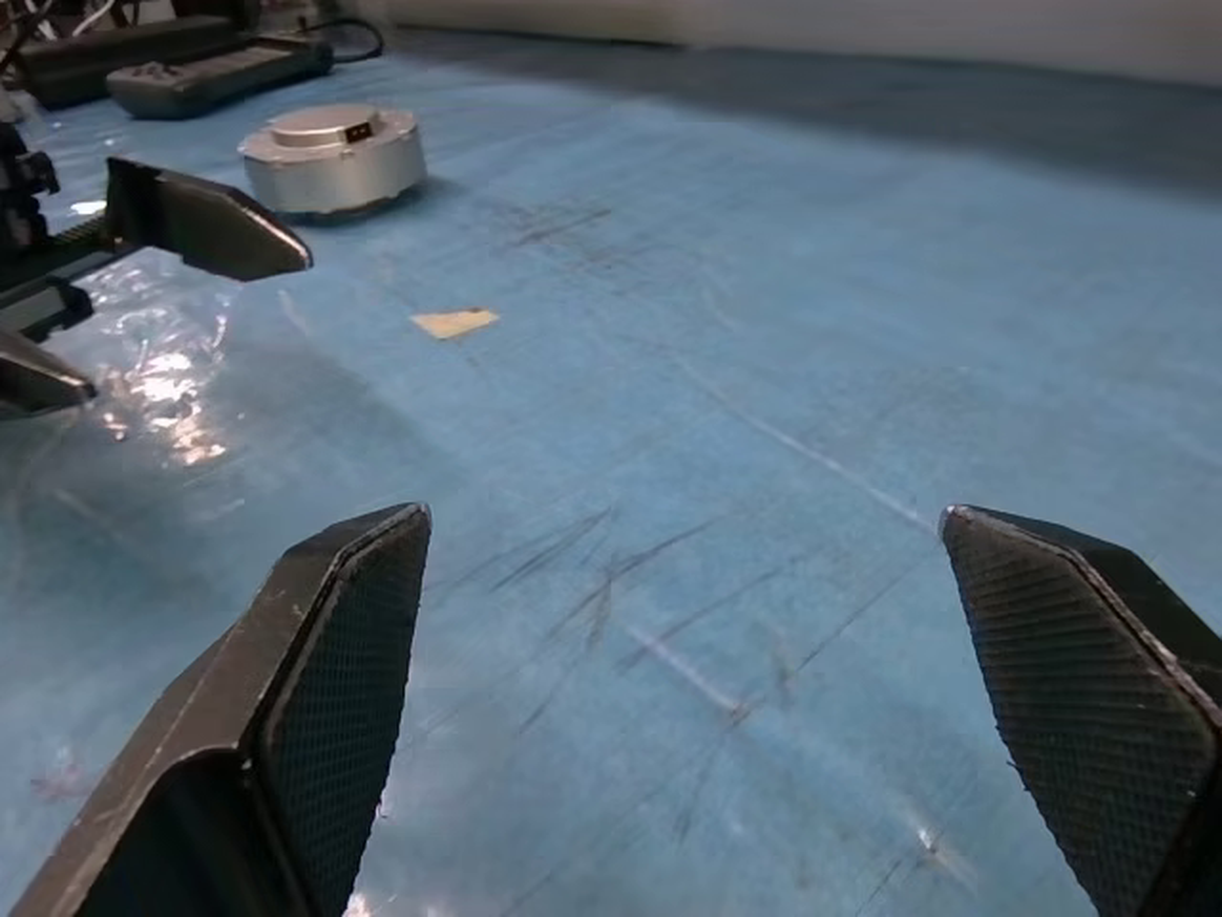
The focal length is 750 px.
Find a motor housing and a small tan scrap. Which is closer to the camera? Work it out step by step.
Motor housing: pixel (333, 157), depth ≈ 35.8 cm
Small tan scrap: pixel (455, 321), depth ≈ 27.8 cm
Comparison: 27.8 < 35.8
Closer to the camera: small tan scrap
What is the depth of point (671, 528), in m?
0.187
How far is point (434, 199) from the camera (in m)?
0.385
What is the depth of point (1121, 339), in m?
0.232
